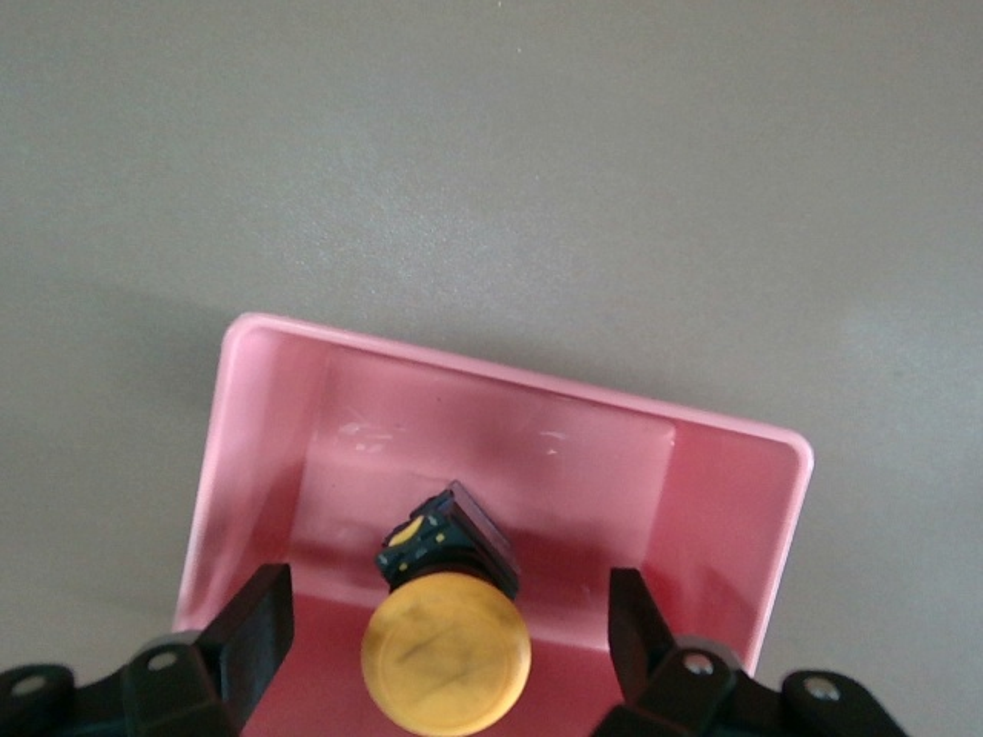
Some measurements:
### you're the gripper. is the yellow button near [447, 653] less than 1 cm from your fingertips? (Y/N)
N.

